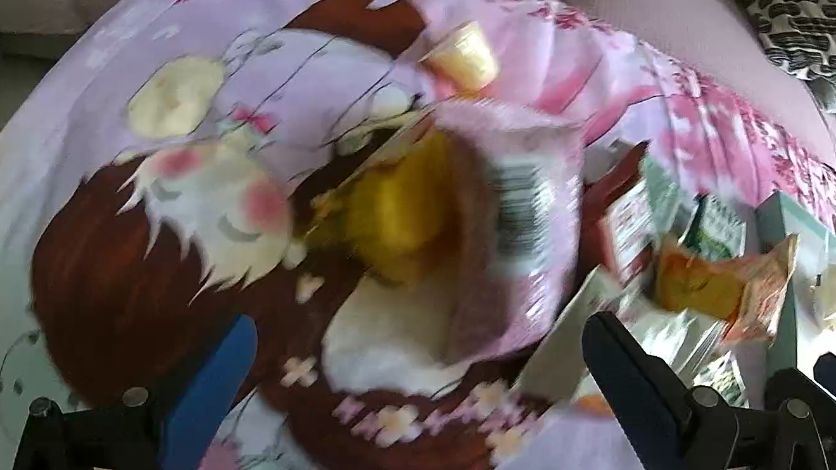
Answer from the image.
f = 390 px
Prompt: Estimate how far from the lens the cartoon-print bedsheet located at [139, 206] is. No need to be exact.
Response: Approximately 15 cm.

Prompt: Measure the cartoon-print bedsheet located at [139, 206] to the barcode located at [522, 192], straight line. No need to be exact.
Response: It comes to 17 cm.

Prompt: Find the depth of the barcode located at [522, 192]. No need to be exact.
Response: I'd say 12 cm.

